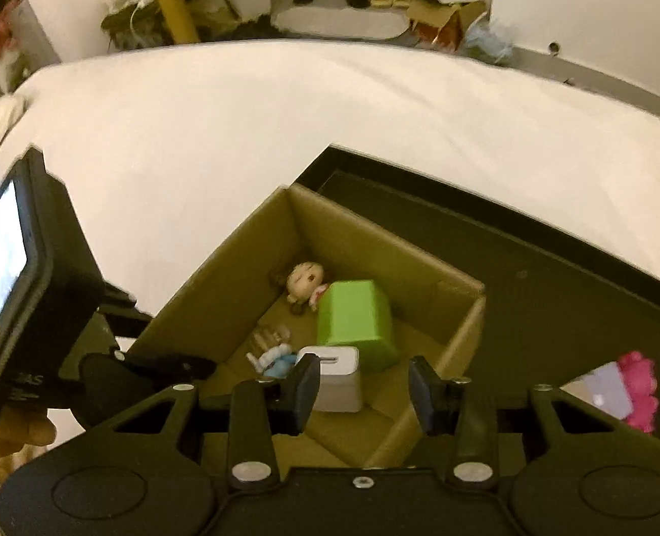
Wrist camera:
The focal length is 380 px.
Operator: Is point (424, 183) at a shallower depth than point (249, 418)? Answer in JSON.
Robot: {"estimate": false}
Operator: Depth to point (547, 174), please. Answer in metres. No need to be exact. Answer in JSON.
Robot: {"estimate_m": 0.35}
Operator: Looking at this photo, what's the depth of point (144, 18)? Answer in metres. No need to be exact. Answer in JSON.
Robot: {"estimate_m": 1.12}
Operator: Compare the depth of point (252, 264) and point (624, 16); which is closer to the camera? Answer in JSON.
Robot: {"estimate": "point (252, 264)"}
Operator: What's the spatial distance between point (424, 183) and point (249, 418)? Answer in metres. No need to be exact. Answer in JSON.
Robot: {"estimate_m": 0.31}
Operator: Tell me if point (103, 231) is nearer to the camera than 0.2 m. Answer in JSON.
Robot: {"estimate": false}
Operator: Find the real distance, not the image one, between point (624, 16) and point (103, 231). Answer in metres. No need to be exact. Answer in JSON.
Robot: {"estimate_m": 1.61}
